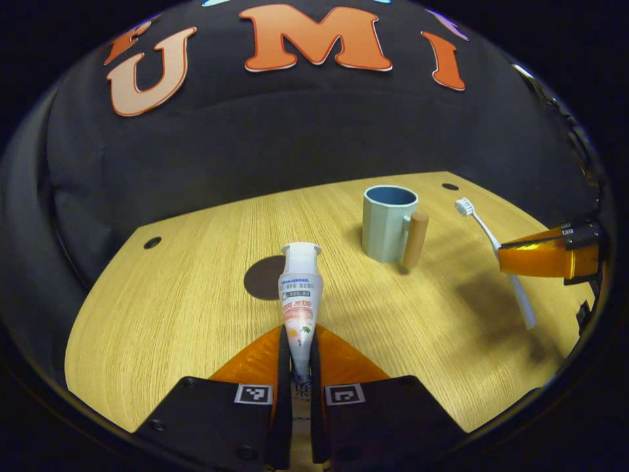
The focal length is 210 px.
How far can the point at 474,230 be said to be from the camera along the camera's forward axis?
1.251ft

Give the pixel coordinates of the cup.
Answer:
(388,222)

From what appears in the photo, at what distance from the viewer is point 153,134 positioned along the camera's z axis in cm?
37.9

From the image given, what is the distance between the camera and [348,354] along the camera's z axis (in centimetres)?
9.4

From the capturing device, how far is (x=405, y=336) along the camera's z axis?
206 millimetres

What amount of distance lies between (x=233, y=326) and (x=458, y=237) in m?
0.46

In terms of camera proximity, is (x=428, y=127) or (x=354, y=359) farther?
(x=428, y=127)

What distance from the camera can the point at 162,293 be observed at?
28.7 cm

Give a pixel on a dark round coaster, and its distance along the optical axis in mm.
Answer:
(263, 278), 319 mm

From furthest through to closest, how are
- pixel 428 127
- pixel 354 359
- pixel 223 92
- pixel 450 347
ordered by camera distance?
1. pixel 428 127
2. pixel 223 92
3. pixel 450 347
4. pixel 354 359

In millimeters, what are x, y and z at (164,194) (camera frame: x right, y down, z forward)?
(-464, -151, 508)

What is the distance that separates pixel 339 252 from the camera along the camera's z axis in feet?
1.20

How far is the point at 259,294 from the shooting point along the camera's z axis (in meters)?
0.29

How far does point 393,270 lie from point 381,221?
0.09 metres

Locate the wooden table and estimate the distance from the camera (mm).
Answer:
(175, 328), 224 mm

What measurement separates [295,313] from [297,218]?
0.39 meters

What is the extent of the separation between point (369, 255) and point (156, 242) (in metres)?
0.54

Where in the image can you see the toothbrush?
[522,301]

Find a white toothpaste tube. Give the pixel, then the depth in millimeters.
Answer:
(300, 297), 129 millimeters

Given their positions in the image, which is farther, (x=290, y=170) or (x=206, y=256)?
(x=290, y=170)

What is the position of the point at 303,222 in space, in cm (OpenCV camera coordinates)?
(-2.6, -3.5, 47.0)

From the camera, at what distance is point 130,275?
1.072ft
